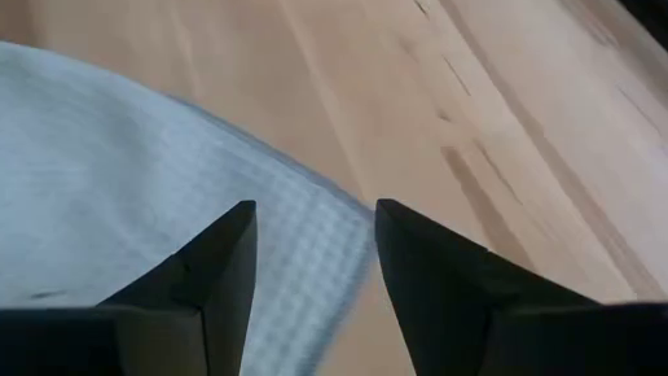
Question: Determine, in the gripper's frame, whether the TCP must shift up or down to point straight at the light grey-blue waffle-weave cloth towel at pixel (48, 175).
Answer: down

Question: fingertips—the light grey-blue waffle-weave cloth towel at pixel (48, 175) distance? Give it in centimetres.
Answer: 15.5 cm

